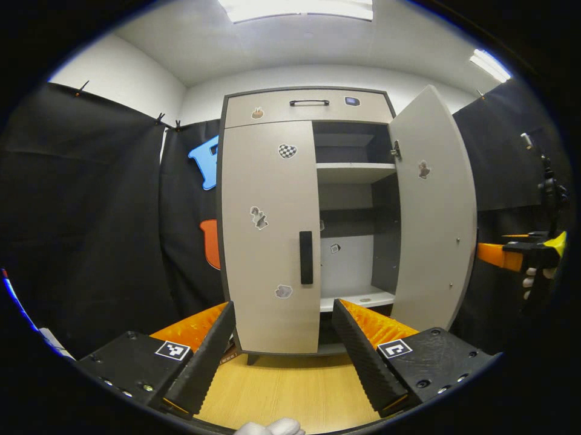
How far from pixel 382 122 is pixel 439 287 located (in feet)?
1.634

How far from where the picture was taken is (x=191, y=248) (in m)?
0.886

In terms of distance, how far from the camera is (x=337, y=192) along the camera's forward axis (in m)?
0.719

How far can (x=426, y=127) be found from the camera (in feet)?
0.903

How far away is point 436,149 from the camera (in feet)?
0.864

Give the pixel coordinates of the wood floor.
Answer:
[289,393]

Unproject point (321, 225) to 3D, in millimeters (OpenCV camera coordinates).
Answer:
(115, 35, 720)

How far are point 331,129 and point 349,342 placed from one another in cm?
58.7

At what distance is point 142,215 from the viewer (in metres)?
0.744

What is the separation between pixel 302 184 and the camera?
46.3 centimetres

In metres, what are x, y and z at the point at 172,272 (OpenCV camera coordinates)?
(-0.643, 0.340, 0.873)

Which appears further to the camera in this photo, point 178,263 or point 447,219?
point 178,263

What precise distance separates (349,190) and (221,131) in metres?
0.512

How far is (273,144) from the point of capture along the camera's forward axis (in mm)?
465

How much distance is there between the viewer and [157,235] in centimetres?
81.6

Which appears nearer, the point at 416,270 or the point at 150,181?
the point at 416,270

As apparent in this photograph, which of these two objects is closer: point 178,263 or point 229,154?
point 229,154

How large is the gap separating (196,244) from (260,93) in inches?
32.11
